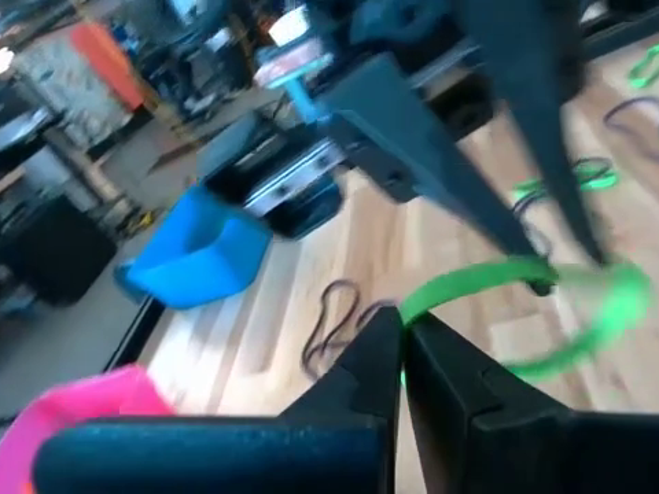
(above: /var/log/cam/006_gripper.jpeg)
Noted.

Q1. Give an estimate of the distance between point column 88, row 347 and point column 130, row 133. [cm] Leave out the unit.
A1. 309

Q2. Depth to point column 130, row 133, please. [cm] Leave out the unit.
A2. 499

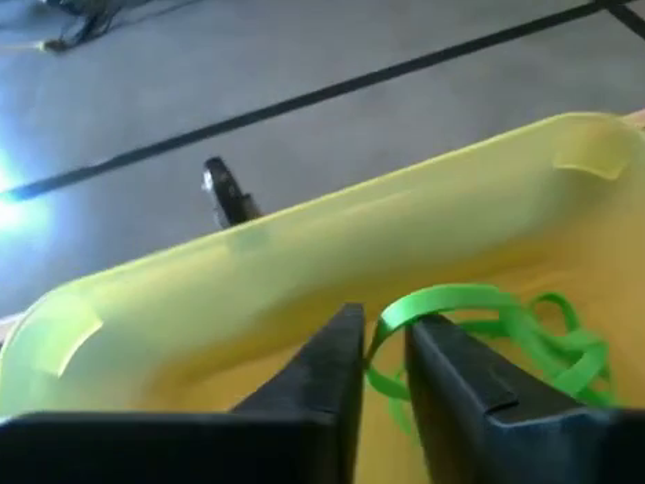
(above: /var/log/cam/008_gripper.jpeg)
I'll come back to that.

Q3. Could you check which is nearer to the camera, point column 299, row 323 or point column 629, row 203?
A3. point column 629, row 203

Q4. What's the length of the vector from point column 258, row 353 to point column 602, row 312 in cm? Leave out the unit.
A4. 12

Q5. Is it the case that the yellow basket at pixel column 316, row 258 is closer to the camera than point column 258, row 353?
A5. yes

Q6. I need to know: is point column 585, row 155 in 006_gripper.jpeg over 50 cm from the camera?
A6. no

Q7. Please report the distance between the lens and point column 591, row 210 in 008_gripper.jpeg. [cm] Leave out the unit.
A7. 14

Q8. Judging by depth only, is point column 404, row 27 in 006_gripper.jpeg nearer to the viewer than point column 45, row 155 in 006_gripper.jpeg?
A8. yes

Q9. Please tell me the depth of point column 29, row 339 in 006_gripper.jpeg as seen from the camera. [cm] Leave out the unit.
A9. 313

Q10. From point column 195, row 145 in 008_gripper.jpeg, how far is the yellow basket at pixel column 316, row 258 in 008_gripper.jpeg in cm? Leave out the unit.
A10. 162

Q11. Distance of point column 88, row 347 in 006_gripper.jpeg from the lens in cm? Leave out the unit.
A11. 262

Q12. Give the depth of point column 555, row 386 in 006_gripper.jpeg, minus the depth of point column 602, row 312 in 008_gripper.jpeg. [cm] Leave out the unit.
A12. 9

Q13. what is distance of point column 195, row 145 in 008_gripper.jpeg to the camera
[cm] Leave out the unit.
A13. 166

